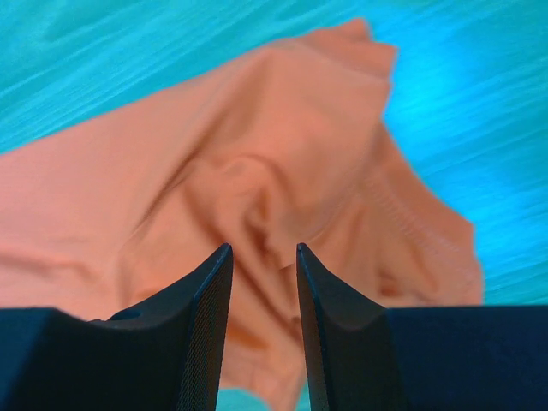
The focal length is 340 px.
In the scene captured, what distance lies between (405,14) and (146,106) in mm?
169

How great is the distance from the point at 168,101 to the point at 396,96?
0.465 feet

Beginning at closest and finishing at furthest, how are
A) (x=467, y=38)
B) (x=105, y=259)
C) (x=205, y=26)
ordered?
(x=467, y=38) < (x=205, y=26) < (x=105, y=259)

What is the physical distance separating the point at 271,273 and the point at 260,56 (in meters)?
0.126

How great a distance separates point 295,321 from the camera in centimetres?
21.7

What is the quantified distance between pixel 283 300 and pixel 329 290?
12.7cm

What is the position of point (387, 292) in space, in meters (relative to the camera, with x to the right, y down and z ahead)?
(0.066, 0.051, 0.200)

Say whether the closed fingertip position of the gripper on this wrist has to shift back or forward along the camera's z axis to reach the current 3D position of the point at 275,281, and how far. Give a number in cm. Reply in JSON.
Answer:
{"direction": "forward", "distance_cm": 6.0}

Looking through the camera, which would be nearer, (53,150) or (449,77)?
(449,77)

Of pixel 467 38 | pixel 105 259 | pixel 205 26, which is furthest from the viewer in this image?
pixel 105 259

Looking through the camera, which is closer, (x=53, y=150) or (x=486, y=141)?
(x=486, y=141)

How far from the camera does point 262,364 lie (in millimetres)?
230

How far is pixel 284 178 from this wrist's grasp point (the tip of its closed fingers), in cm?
6.3

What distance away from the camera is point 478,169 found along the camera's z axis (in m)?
0.193

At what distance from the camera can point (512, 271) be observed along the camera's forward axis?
0.199 metres

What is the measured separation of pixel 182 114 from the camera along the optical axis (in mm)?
209

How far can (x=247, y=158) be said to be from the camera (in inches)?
7.98

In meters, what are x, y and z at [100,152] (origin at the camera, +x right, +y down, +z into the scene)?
(-0.126, -0.039, 0.239)

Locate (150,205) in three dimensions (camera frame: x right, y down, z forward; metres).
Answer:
(-0.081, -0.001, 0.214)

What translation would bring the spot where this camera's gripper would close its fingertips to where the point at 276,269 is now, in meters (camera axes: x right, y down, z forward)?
(0.006, 0.019, 0.059)

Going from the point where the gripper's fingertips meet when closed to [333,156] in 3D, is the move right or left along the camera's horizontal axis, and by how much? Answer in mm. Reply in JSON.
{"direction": "right", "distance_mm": 37}

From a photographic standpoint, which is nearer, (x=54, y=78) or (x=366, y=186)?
(x=366, y=186)

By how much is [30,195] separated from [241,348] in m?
0.203

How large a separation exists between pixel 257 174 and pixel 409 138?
93mm

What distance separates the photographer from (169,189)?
0.212m

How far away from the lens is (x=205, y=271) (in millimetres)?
111

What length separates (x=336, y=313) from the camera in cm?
7.5
